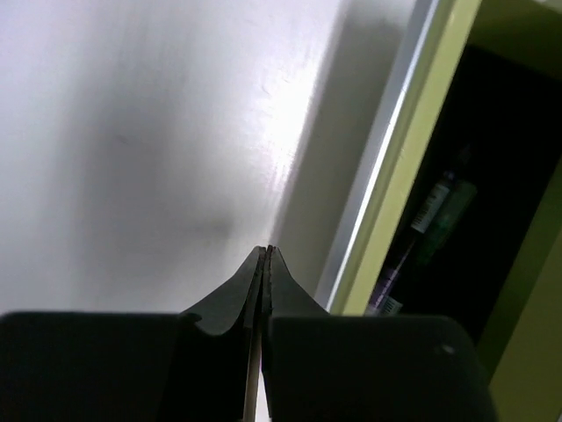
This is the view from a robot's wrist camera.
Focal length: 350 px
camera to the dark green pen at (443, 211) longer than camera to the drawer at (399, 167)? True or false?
True.
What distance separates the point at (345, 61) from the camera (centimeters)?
Approx. 20.2 cm.
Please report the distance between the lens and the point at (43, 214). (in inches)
Approx. 7.6 in.
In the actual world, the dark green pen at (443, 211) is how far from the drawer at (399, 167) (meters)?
Approx. 0.091 m.
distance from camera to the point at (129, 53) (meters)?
Approx. 0.181 m.
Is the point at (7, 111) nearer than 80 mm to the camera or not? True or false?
False.
